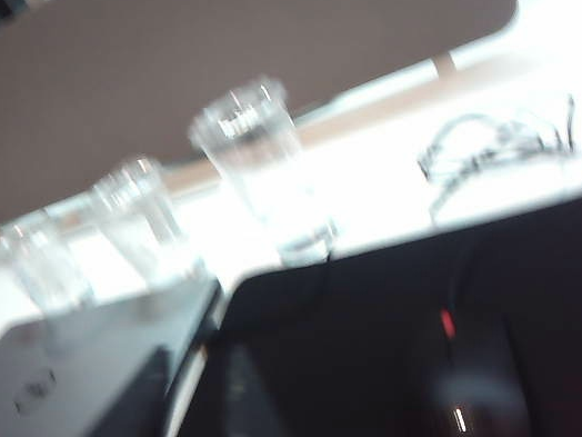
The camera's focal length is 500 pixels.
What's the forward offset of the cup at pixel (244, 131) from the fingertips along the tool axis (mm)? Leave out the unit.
304
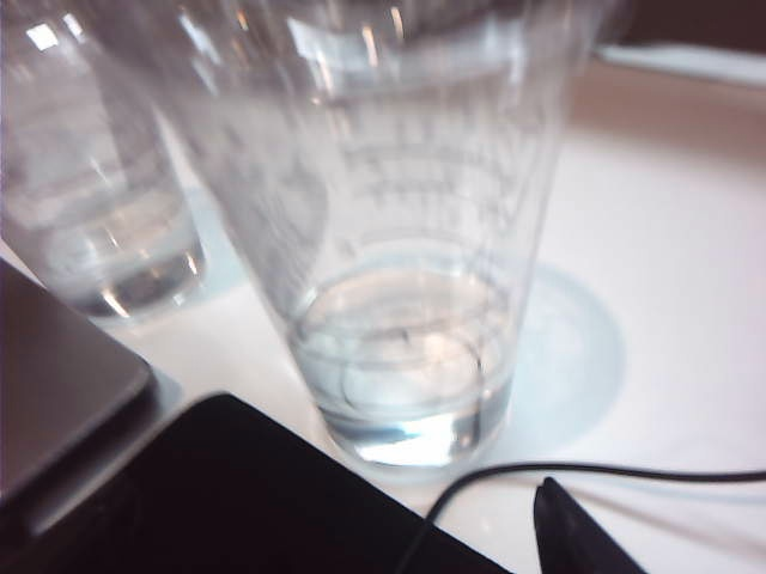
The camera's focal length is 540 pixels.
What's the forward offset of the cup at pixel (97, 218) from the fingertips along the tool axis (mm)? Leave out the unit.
131
